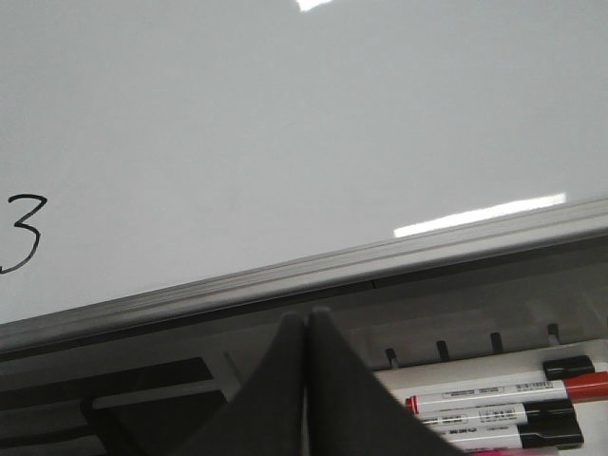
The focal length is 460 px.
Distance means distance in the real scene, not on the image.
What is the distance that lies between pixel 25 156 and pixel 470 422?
0.382m

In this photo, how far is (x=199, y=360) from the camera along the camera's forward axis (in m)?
0.380

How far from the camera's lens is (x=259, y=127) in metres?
0.305

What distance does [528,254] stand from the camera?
0.856 ft

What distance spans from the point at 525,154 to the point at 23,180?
35.3 centimetres

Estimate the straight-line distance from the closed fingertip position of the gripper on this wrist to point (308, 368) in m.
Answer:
0.026

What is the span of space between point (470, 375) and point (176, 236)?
0.240 metres

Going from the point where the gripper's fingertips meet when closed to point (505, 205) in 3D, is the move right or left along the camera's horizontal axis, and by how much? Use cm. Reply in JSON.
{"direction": "right", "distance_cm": 11.0}

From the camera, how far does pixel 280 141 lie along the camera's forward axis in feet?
0.986

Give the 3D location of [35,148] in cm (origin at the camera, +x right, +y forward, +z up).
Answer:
(-20.7, 35.7, 5.3)

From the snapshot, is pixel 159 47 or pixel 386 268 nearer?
pixel 386 268

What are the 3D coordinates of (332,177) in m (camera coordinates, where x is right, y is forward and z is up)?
(0.015, 0.289, 0.025)

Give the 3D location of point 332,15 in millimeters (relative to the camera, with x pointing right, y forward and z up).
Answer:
(16, 295, 127)

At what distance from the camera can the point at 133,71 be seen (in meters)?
0.334

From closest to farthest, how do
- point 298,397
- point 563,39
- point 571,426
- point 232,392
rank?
point 298,397 < point 563,39 < point 571,426 < point 232,392

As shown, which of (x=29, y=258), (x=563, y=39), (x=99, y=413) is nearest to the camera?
(x=563, y=39)

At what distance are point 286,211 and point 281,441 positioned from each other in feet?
0.774

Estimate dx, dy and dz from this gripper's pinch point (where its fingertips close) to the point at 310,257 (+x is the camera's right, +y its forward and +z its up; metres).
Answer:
(0.001, 0.173, 0.007)

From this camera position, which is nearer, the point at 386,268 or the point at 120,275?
the point at 386,268

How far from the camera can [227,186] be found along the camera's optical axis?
1.014 feet

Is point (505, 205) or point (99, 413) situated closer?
point (505, 205)

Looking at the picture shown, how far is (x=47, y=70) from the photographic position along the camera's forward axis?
0.356 m

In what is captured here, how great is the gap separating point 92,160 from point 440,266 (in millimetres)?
254

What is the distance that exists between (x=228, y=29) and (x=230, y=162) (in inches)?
3.53

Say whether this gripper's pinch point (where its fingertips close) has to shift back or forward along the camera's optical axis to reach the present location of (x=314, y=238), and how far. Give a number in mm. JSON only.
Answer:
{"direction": "forward", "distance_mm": 173}

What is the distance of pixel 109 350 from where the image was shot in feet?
1.179

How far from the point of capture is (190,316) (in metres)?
0.317
